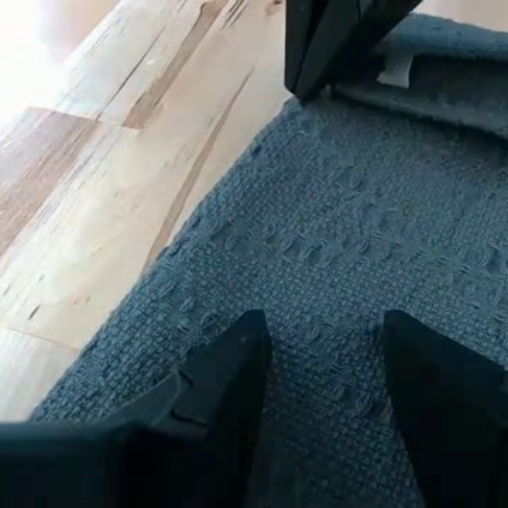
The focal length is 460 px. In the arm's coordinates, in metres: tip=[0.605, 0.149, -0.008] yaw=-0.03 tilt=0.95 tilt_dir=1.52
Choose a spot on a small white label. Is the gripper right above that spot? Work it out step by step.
Small white label: pixel (398, 62)
Spot straight below the gripper: (329, 338)
Gap right in the picture ≈ 0.027 m
Gap up in the picture ≈ 0.094 m
Picture right, in the arm's axes = (cos(yaw), sin(yaw)) = (cos(-0.03), sin(-0.03)) = (1.000, -0.030)
Picture up, in the arm's axes = (-sin(yaw), cos(yaw)) = (0.030, 1.000)
Move = gap right * picture right + gap up * picture up = 0.027 * (1.000, -0.030) + 0.094 * (0.030, 1.000) = (0.030, 0.093) m
New position = tip + move = (0.605, 0.149) + (0.030, 0.093) = (0.635, 0.242) m
Distance to move = sqrt(0.030^2 + 0.093^2) = 0.098 m
Lined up (within 0.02 m)? 0.098 >= 0.02, so no
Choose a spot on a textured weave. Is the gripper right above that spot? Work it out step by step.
Textured weave: pixel (498, 199)
Spot straight below the gripper: (329, 338)
Gap right in the picture ≈ 0.049 m
Gap up in the picture ≈ 0.038 m
Picture right, in the arm's axes = (cos(yaw), sin(yaw)) = (cos(-0.03), sin(-0.03)) = (1.000, -0.030)
Picture up, in the arm's axes = (-sin(yaw), cos(yaw)) = (0.030, 1.000)
Move = gap right * picture right + gap up * picture up = 0.049 * (1.000, -0.030) + 0.038 * (0.030, 1.000) = (0.050, 0.037) m
New position = tip + move = (0.605, 0.149) + (0.050, 0.037) = (0.655, 0.186) m
Distance to move = sqrt(0.050^2 + 0.037^2) = 0.062 m
Lined up (within 0.02 m)? 0.062 >= 0.02, so no
